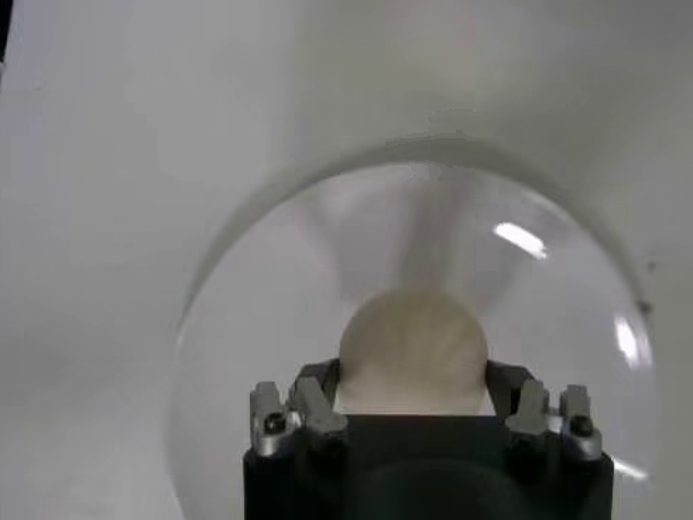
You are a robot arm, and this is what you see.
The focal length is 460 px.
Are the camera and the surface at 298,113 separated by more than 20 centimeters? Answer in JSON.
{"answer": true}
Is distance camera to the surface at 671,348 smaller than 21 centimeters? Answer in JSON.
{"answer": false}
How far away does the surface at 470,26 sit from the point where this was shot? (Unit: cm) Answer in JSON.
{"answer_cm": 30.9}
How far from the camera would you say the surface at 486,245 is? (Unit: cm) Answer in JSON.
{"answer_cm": 30.8}
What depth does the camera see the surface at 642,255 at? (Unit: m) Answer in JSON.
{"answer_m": 0.318}
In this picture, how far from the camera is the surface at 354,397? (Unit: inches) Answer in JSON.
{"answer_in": 8.8}
